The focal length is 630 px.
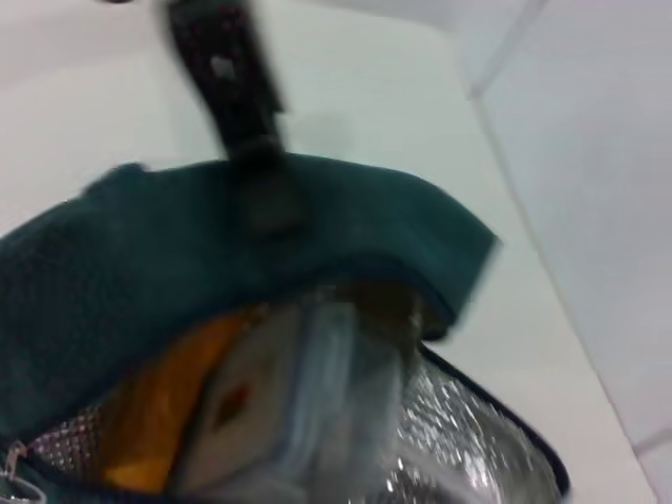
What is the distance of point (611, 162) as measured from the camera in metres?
0.444

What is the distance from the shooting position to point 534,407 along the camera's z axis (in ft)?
1.501

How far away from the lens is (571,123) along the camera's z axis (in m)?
0.467

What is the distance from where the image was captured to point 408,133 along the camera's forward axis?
22.34 inches

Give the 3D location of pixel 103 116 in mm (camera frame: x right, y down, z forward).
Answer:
(-174, -100, 465)

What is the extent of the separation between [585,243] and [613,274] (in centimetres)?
3.2

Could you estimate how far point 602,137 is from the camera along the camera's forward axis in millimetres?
445

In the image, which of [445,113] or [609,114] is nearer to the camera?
[609,114]

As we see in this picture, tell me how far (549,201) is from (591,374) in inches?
5.49

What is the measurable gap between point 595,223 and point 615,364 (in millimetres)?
107

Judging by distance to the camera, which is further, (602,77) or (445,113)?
(445,113)

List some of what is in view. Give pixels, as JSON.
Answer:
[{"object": "pale lunch box", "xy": [264, 411]}, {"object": "yellow banana", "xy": [159, 411]}]

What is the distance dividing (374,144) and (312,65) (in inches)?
3.75

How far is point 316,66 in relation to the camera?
571mm

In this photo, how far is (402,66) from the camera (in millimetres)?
614

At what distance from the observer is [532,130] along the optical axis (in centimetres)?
50.5

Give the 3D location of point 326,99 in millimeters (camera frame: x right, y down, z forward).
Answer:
(-15, -134, 554)
